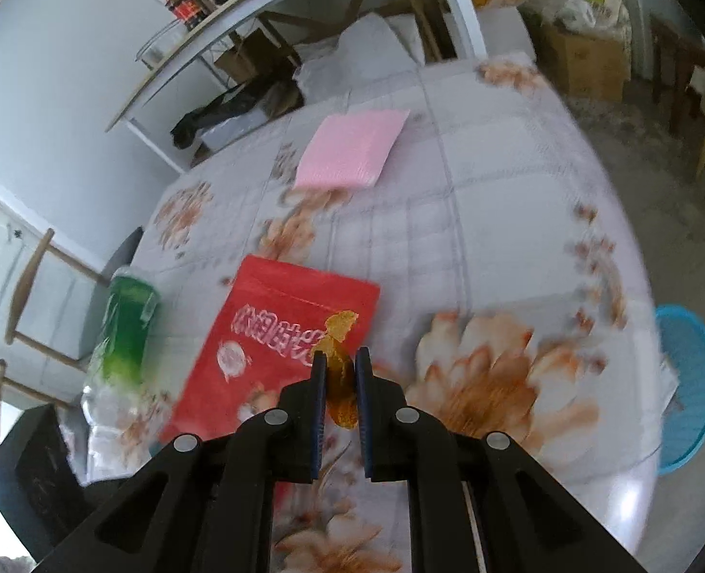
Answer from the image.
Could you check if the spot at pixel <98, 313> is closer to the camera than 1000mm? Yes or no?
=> yes
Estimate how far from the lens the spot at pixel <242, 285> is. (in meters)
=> 0.238m
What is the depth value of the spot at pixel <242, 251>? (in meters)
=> 0.282m
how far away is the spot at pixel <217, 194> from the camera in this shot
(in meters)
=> 0.384m
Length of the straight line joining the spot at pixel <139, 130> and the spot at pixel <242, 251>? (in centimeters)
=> 99.4cm
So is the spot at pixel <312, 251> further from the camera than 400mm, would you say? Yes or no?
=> no
